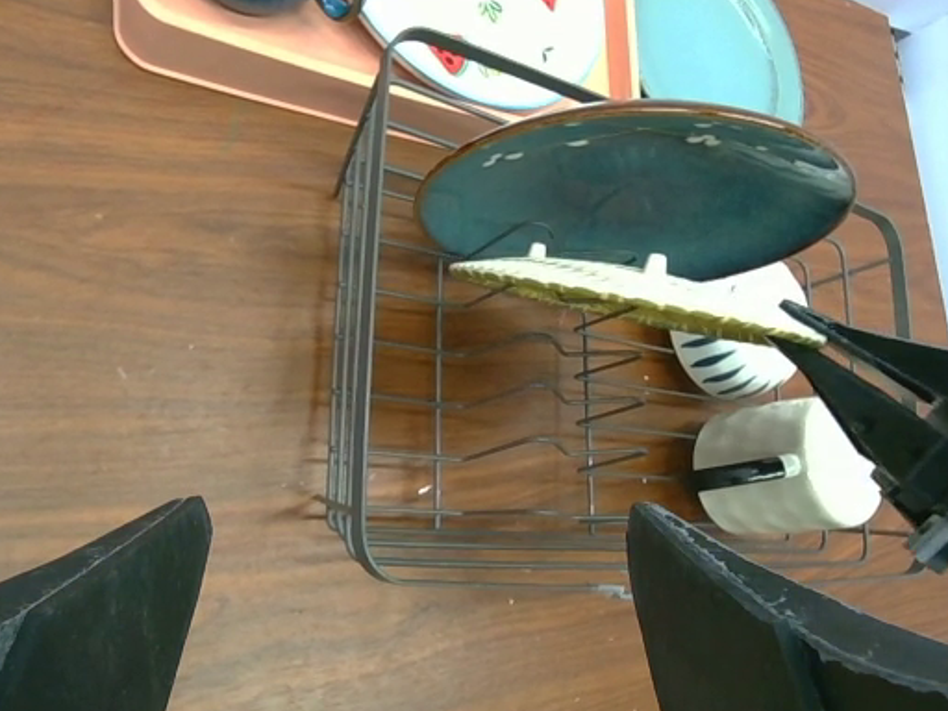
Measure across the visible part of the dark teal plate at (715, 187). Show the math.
True size ≈ 19.1 cm
Opposite edges: (437, 166), (850, 206)
Size in pixels = √((850 - 437)² + (206 - 166)²) = 415 px
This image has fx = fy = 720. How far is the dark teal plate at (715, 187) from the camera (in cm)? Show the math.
Distance from the camera = focal length · true size / size in pixels = 720 · 19.1 / 415 = 33.1 cm
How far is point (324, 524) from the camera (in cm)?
38.3
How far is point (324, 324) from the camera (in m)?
0.401
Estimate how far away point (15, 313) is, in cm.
32.6
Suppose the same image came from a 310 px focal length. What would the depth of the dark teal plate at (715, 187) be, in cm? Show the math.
Distance from the camera = focal length · true size / size in pixels = 310 · 19.1 / 415 = 14.3 cm
